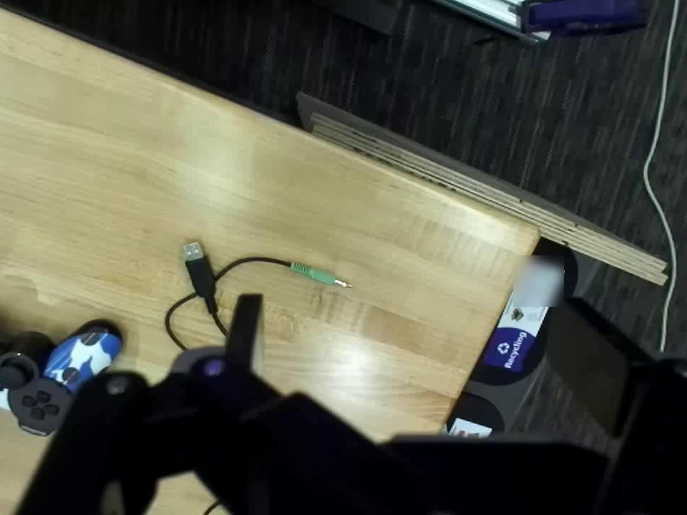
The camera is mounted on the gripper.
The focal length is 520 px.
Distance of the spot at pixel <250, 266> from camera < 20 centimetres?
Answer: no
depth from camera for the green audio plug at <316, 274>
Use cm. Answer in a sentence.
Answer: The camera sees the green audio plug at <316, 274> at a depth of 39.6 centimetres.
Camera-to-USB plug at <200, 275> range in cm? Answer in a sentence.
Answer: The distance between the lens and the USB plug at <200, 275> is 37.6 centimetres.
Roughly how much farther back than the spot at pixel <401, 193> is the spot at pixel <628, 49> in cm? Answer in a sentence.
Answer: Relative to the spot at pixel <401, 193>, the spot at pixel <628, 49> is further back by 97.9 centimetres.
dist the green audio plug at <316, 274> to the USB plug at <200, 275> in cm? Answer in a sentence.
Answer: From the green audio plug at <316, 274> to the USB plug at <200, 275> it is 8.6 centimetres.
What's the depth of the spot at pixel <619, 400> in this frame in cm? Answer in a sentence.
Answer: From the viewpoint of this photo, the spot at pixel <619, 400> is 13.0 centimetres away.
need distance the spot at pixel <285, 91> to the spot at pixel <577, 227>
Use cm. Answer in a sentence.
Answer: Taking depth into account, the spot at pixel <285, 91> and the spot at pixel <577, 227> are 85.6 centimetres apart.
